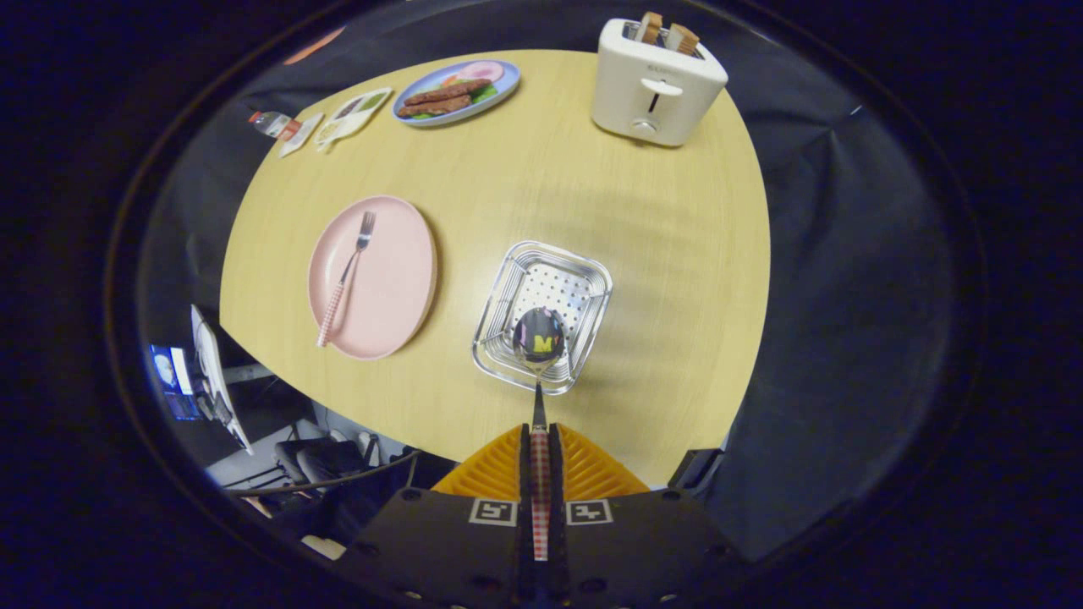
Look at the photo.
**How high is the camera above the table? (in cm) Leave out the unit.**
27.6

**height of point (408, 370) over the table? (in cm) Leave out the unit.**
0.0

